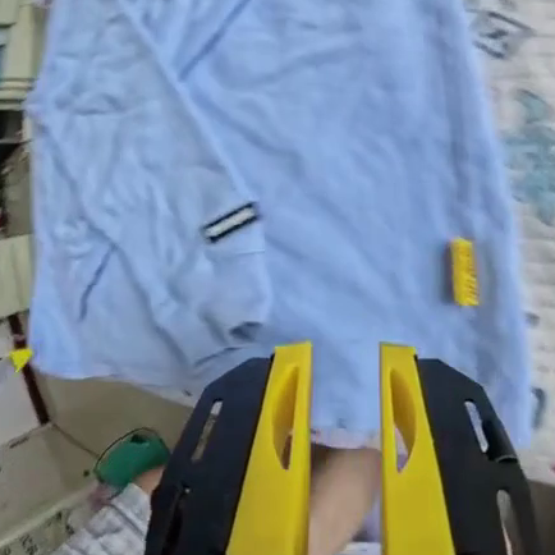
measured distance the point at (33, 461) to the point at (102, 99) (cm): 315.6
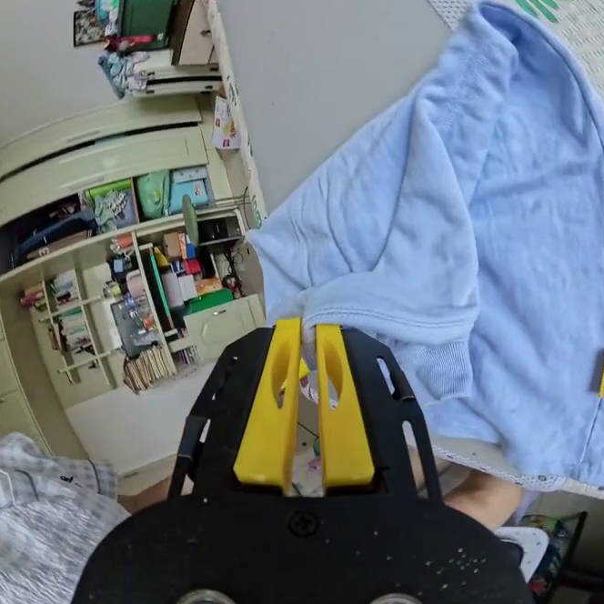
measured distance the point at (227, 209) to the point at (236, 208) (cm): 9.6
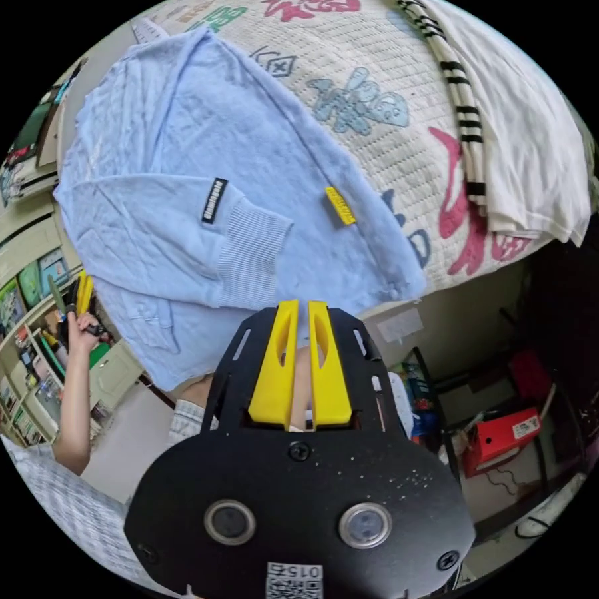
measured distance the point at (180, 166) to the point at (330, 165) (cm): 19.7
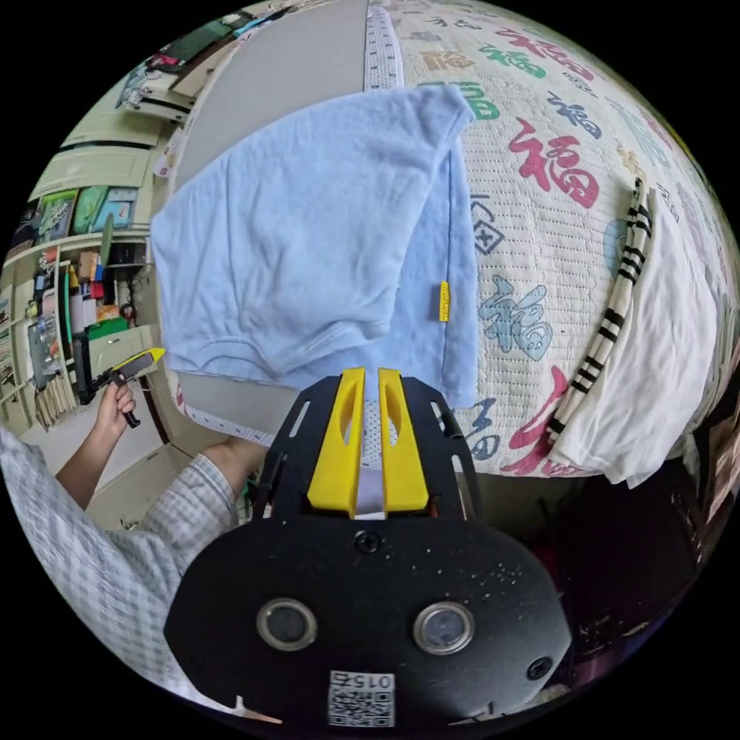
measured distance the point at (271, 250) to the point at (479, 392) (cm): 36.8
